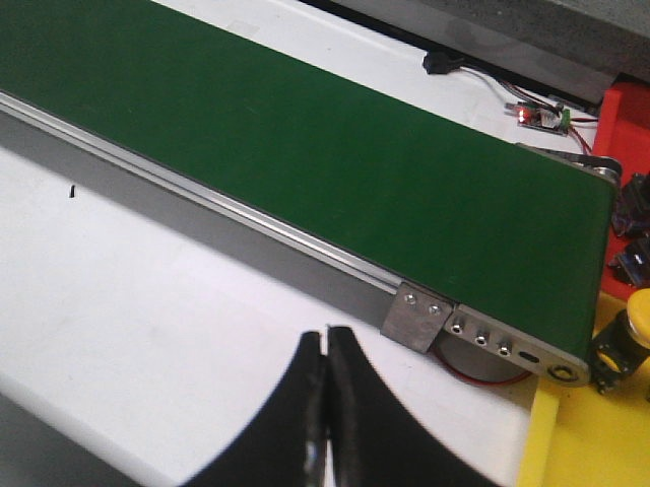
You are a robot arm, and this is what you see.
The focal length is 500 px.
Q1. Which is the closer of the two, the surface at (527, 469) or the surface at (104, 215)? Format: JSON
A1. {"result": "surface at (527, 469)"}

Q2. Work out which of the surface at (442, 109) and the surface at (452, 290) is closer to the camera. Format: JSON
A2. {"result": "surface at (452, 290)"}

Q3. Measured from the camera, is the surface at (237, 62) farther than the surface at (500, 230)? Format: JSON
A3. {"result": true}

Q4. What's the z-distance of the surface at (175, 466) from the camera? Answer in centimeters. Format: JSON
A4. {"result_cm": 28.7}

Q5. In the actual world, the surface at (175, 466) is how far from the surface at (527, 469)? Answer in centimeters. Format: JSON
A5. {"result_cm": 19.7}

